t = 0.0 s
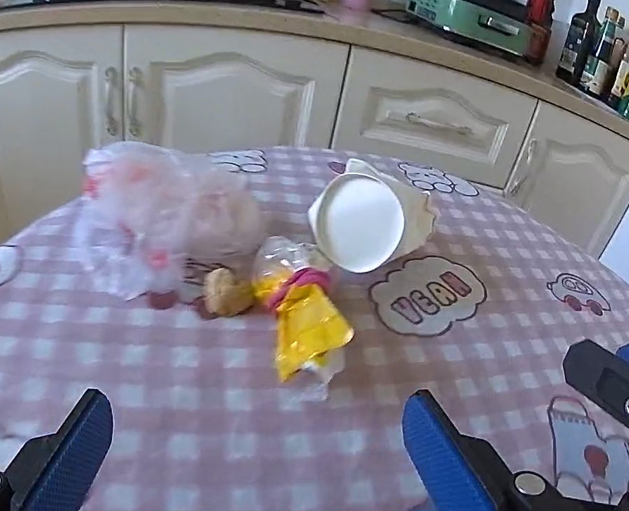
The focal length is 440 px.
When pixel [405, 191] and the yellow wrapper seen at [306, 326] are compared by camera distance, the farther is pixel [405, 191].
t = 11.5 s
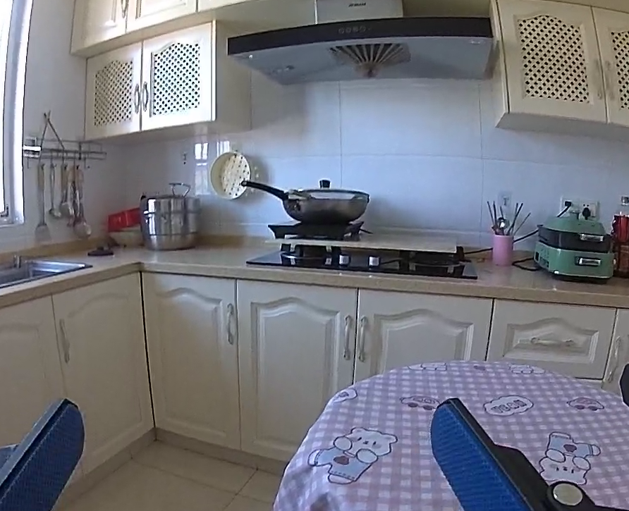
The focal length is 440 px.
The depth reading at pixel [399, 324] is 50.4 inches.
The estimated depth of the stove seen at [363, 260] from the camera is 56.7 inches.
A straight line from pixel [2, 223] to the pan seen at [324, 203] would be 53.3 inches long.
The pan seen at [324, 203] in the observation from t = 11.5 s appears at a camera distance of 60.4 inches.
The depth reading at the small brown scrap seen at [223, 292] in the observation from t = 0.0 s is 8.8 inches.
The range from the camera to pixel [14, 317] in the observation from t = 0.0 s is 7.5 inches.
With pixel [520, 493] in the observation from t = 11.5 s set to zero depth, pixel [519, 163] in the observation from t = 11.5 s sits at 61.1 inches.
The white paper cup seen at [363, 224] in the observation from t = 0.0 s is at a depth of 9.4 inches.
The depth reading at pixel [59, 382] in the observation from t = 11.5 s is 45.4 inches.
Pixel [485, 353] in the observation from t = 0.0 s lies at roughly 9.6 inches from the camera.
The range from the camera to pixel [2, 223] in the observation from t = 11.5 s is 59.5 inches.
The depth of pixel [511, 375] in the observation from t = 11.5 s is 29.8 inches.
